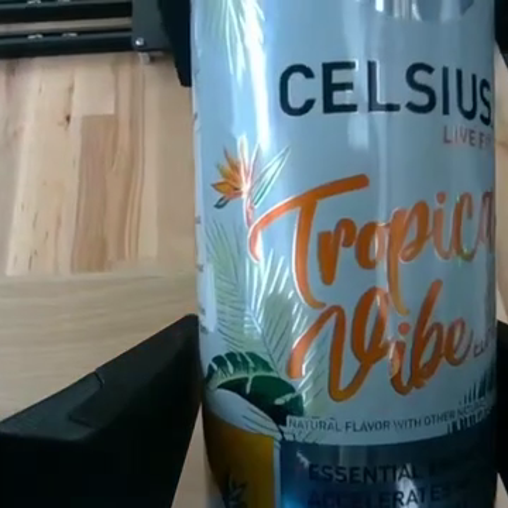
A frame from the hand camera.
[request] In the wrist-mounted camera's picture, how far above or below the tool's aim does the palm-print can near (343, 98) appear? Reply in plain English.
[reply] Just 0.054 m up.
[request] Give me the depth of the palm-print can. Reply in plain English.
[reply] It's 0.069 m away.
